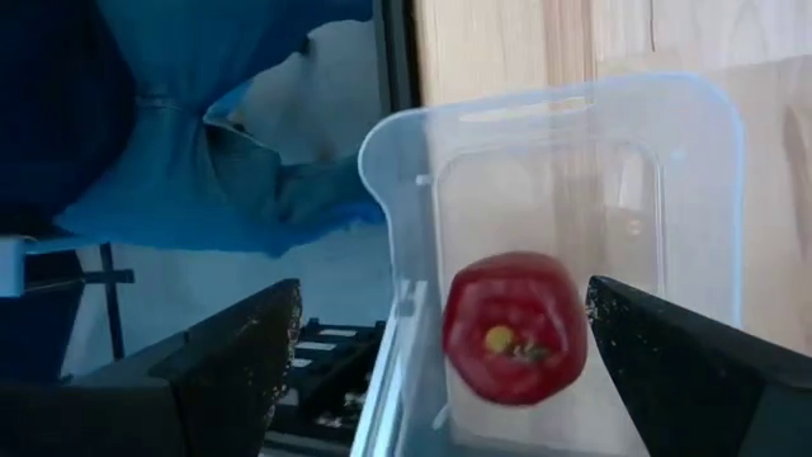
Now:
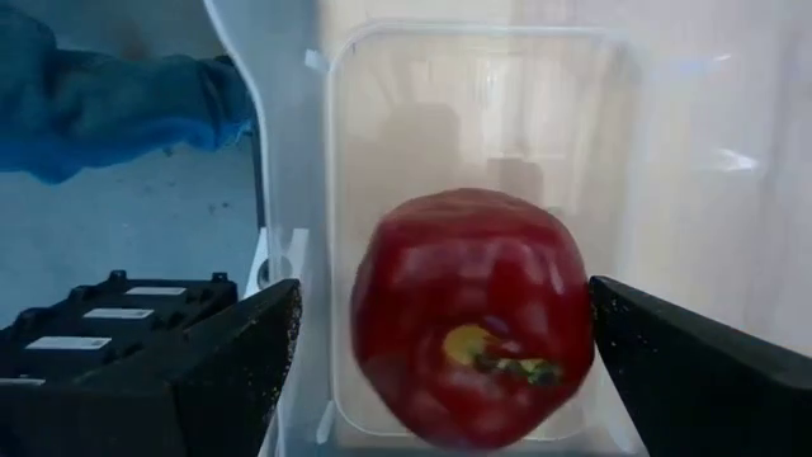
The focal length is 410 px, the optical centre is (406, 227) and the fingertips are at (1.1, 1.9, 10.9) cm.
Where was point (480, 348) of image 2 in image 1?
[507, 341]
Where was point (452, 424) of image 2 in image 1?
[497, 389]
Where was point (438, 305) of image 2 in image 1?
[482, 316]
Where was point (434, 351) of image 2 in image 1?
[481, 344]
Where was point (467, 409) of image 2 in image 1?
[504, 380]
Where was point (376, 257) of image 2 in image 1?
[452, 292]
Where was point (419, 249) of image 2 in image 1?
[472, 285]
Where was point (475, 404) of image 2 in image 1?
[508, 377]
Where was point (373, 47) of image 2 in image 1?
[461, 164]
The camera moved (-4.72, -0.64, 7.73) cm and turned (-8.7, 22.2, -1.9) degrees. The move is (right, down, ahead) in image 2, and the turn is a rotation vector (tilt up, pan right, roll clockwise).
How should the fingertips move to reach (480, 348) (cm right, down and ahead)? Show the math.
Match in image 1: (507, 341)
Lens distortion: small
Corrected for the turn = (507, 341) rotated by (8.7, -22.2, 1.9) degrees = (342, 275)
Shift in x = 342 − 480 = -138 px
Pixels from centre = 342 − 406 = -64 px
Depth = (focal length × move right − pixels from centre × move ahead) ÷ shift = (410 × (-4.72) − (-64) × 7.73) ÷ (-138) = (-1935.2 − (-494.72)) ÷ (-138) = -1440.48 ÷ (-138) = 10.4 cm
Right of the camera = (x − centre x) × depth ÷ focal length = (480 − 406) × 10.4 ÷ 410 = 1.9 cm
Down from the camera = (y − centre y) × depth ÷ focal length = (348 − 227) × 10.4 ÷ 410 = 3.1 cm
From the fingertips = (right, down, depth) − fingertips = (1.9, 3.1, 10.4) − (1.1, 1.9, 10.9) = (0.8, 1.2, -0.5) cm
Is that point where the fingertips would close? yes
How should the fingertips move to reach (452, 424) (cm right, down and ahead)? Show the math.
Match in image 1: (497, 389)
Lens distortion: small
Corrected for the turn = (497, 389) rotated by (8.7, -22.2, 1.9) degrees = (331, 319)
Shift in x = 331 − 452 = -121 px
Pixels from centre = 331 − 406 = -75 px
Depth = (focal length × move right − pixels from centre × move ahead) ÷ shift = (410 × (-4.72) − (-75) × 7.73) ÷ (-121) = (-1935.2 − (-579.75)) ÷ (-121) = -1355.45 ÷ (-121) = 11.2 cm
Right of the camera = (x − centre x) × depth ÷ focal length = (452 − 406) × 11.2 ÷ 410 = 1.3 cm
Down from the camera = (y − centre y) × depth ÷ focal length = (424 − 227) × 11.2 ÷ 410 = 5.4 cm
From the fingertips = (right, down, depth) − fingertips = (1.3, 5.4, 11.2) − (1.1, 1.9, 10.9) = (0.2, 3.5, 0.3) cm
Is that point where the fingertips would close? no
